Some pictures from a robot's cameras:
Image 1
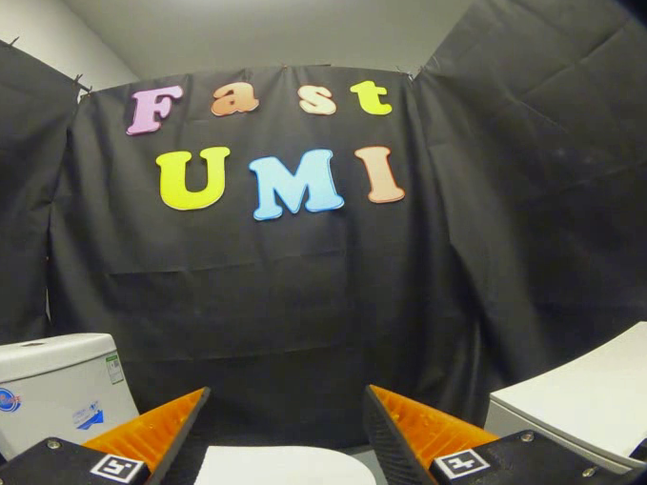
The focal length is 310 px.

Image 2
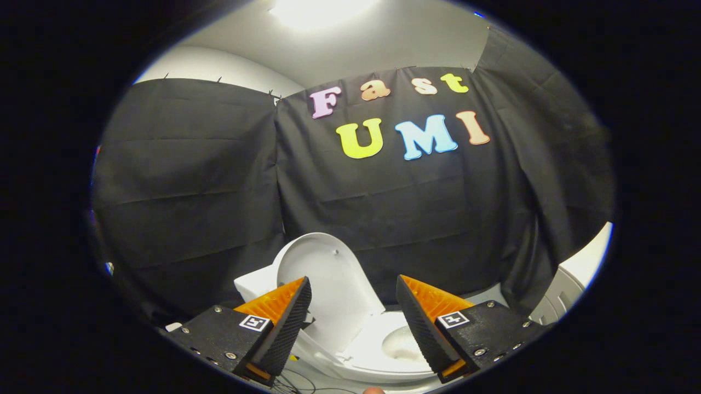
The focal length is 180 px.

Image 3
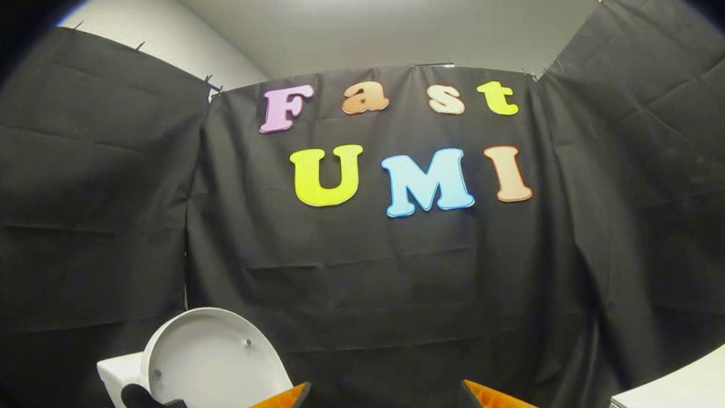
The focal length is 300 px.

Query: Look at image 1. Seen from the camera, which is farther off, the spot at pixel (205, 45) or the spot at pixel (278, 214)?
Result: the spot at pixel (205, 45)
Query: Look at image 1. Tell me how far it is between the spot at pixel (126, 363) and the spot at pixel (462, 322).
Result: 1.281 m
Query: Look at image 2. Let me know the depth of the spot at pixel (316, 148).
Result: 1.210 m
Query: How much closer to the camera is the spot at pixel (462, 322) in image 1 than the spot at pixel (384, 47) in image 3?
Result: 1.679 m
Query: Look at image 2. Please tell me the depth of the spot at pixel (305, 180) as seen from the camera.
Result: 1.160 m
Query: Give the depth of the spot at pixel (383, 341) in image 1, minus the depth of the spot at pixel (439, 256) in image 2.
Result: 0.160 m
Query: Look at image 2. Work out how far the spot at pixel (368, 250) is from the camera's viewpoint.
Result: 1.081 m
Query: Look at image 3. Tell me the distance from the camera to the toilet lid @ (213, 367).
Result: 0.394 m
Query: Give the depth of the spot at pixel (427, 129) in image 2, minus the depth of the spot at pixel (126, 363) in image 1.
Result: 0.150 m
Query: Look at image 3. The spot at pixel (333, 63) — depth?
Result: 3.052 m
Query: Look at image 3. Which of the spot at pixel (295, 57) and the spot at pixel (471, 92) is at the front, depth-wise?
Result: the spot at pixel (471, 92)
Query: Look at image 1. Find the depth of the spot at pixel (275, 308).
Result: 1.100 m
